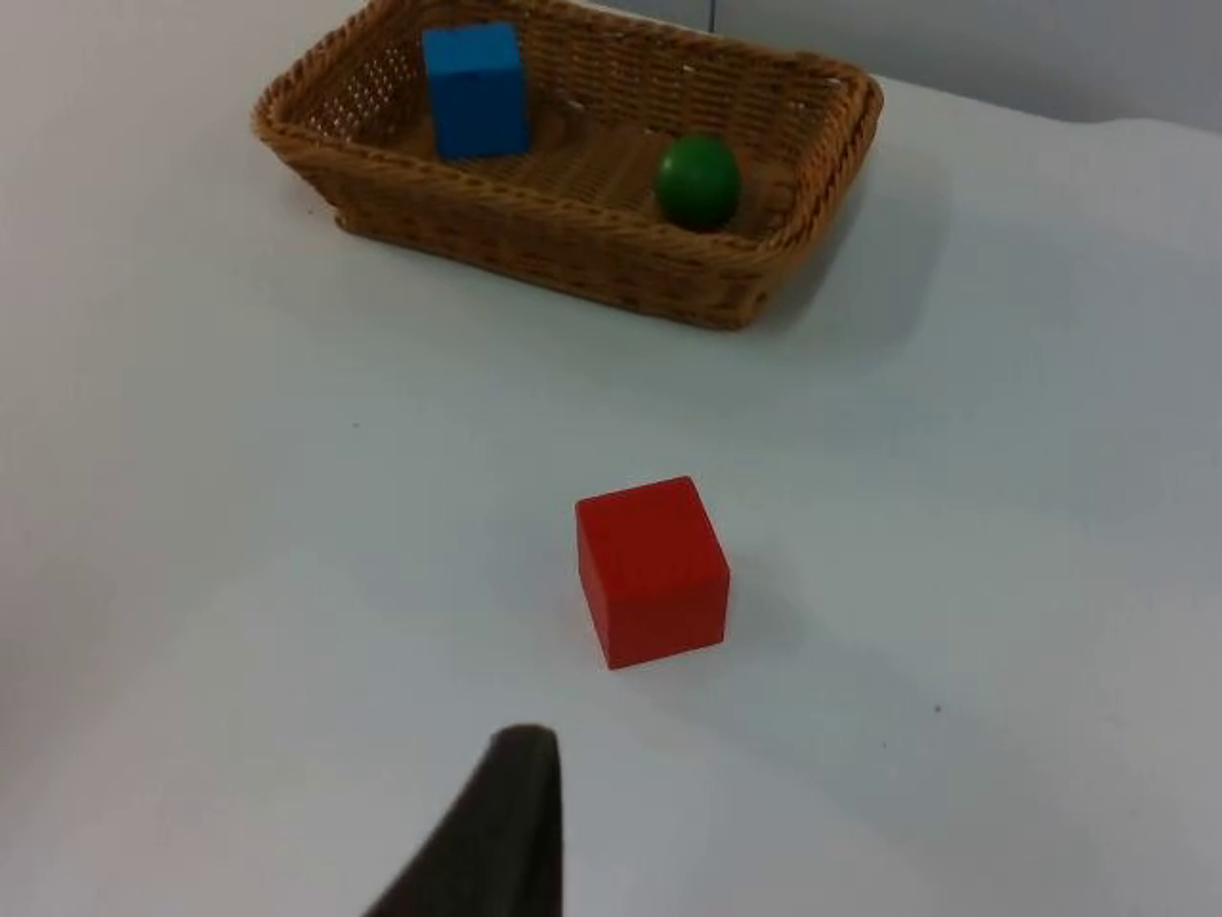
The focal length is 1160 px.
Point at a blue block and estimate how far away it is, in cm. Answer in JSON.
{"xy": [472, 62], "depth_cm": 60.5}
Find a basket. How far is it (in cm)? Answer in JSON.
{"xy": [562, 218], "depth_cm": 52.7}
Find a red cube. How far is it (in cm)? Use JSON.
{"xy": [652, 562], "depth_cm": 42.4}
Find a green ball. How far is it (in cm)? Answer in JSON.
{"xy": [697, 186], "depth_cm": 57.8}
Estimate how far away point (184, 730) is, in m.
0.43
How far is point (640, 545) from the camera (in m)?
0.43
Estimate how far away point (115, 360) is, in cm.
55.9
